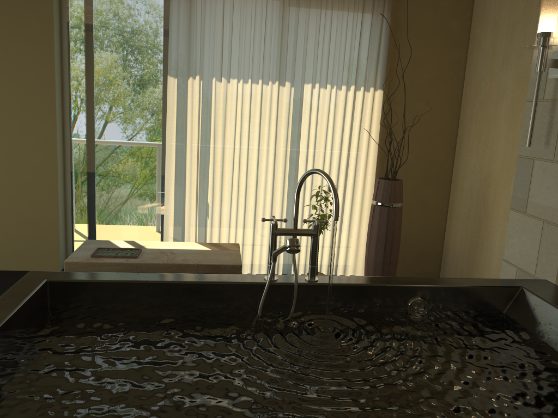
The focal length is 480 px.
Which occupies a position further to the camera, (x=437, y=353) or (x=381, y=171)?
(x=381, y=171)

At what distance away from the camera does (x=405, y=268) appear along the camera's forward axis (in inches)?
171

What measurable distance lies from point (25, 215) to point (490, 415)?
12.1 feet

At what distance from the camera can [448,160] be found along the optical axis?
165 inches

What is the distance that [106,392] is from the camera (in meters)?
1.29

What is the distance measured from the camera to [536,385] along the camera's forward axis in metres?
1.46

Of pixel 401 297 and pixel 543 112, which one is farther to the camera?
pixel 543 112

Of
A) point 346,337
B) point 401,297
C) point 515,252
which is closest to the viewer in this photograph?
point 346,337

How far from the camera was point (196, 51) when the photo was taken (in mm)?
3751

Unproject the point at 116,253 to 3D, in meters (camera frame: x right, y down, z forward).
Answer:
(-1.08, 0.35, 3.21)

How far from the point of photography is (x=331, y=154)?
13.2 feet

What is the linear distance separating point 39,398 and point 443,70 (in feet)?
12.4

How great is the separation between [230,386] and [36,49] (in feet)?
10.8

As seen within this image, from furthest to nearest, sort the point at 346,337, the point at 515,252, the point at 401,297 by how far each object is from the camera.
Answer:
the point at 515,252 → the point at 401,297 → the point at 346,337

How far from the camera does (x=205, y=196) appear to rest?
3970 mm

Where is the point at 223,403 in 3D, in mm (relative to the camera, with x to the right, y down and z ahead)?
(-148, 534, 1277)

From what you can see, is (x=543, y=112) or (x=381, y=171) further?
(x=381, y=171)

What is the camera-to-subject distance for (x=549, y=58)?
7.94 feet

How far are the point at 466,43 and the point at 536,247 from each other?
6.98ft

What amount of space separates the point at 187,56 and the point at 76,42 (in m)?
0.92

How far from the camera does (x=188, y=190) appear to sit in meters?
3.94

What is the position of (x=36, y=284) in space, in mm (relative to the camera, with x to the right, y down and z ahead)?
(-860, 295, 1711)

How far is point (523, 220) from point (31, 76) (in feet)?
11.7
